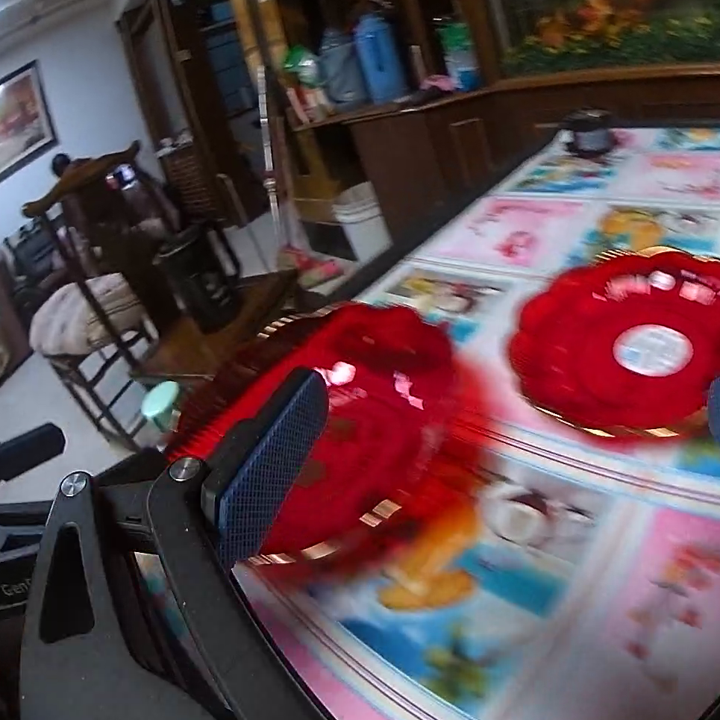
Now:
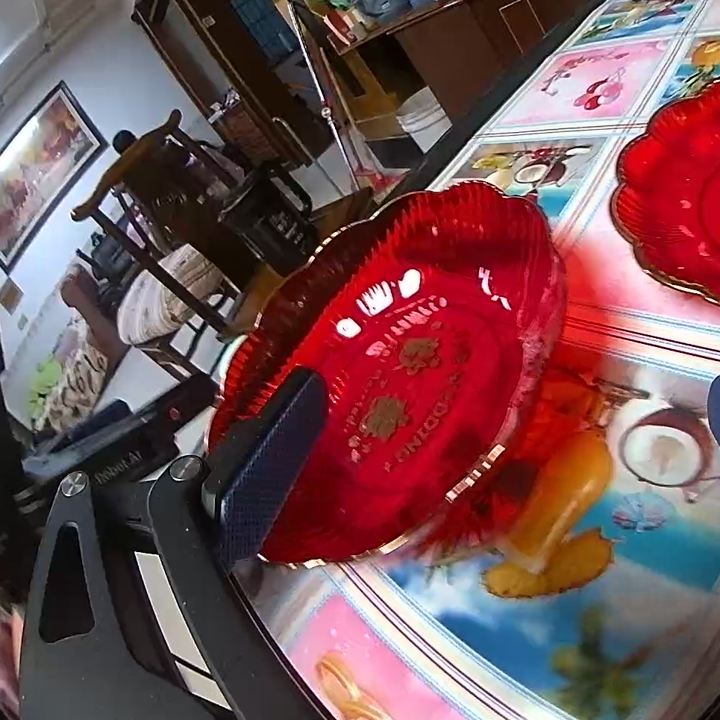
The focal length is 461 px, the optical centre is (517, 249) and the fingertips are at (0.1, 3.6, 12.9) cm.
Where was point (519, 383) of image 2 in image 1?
[417, 461]
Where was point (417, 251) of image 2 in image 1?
[348, 349]
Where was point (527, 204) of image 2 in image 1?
[440, 332]
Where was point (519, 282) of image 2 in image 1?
[425, 388]
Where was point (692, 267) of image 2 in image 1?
[556, 396]
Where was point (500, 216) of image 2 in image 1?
[418, 336]
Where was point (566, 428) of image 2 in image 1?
[448, 497]
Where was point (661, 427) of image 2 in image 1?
[518, 503]
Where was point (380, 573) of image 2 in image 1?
[296, 586]
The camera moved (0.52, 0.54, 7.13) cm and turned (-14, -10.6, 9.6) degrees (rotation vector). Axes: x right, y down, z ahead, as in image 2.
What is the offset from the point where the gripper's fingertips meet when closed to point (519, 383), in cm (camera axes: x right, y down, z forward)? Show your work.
Same point in image 1: (417, 461)
Lens distortion: too large to triangulate
Depth by eye ≈ 19.0 cm
Right of the camera ≈ 0.1 cm
Down from the camera ≈ 5.7 cm
Offset = (right, down, depth) - fingertips = (0.1, 5.7, 19.0) - (0.1, 3.6, 12.9) = (0.0, 2.1, 6.1) cm
Between the fingers? no
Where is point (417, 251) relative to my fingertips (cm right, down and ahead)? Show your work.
Same point in image 1: (348, 349)
Lens distortion: too large to triangulate
Depth by eye ≈ 25.2 cm
Right of the camera ≈ -5.6 cm
Down from the camera ≈ 0.2 cm
Offset = (right, down, depth) - fingertips = (-5.6, 0.2, 25.2) - (0.1, 3.6, 12.9) = (-5.7, -3.4, 12.3) cm
Between the fingers? no
